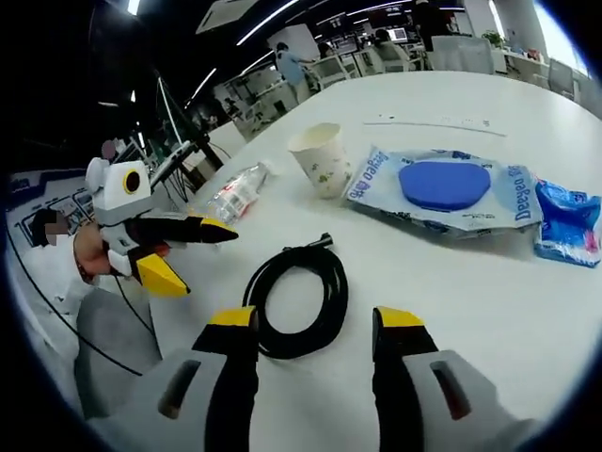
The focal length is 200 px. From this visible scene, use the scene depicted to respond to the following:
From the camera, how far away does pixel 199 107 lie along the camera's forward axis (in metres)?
3.996

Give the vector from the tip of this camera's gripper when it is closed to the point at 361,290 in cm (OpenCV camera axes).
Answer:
(3.2, 0.5, 3.2)

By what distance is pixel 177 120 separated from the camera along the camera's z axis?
559 mm

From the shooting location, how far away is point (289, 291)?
18.9 centimetres

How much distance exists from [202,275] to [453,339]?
322 mm

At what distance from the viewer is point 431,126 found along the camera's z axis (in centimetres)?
27.5

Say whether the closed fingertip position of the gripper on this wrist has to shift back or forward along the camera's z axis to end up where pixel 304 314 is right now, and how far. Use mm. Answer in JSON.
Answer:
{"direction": "forward", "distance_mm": 38}

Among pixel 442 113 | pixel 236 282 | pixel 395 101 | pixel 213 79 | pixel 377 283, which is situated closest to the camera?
pixel 377 283

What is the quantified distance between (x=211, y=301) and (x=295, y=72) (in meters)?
3.705

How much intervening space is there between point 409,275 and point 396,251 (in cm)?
2.7

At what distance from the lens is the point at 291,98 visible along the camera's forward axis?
144.81 inches

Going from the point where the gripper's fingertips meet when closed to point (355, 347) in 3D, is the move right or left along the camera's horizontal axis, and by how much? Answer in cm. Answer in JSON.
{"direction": "right", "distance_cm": 2.2}

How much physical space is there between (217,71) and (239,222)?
5690 millimetres

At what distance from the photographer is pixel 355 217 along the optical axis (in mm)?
217

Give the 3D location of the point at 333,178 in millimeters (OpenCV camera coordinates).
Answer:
(26, -48, 229)

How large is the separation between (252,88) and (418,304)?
5602 mm

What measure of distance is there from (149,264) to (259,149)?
50.4cm

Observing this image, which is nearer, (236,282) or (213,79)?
(236,282)

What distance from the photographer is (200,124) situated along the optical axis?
415.3cm

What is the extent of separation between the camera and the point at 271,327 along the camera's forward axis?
164mm

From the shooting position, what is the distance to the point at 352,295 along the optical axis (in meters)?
0.160

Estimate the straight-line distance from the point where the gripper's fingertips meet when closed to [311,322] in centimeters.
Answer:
4.7

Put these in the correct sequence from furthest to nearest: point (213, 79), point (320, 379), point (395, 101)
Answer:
1. point (213, 79)
2. point (395, 101)
3. point (320, 379)

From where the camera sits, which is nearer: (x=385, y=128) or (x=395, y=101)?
(x=385, y=128)

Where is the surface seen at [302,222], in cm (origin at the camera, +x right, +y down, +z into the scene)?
(-1.1, 0.4, 25.0)

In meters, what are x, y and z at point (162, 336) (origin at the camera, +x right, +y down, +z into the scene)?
(-0.244, 0.191, 0.211)

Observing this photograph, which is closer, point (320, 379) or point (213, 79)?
point (320, 379)
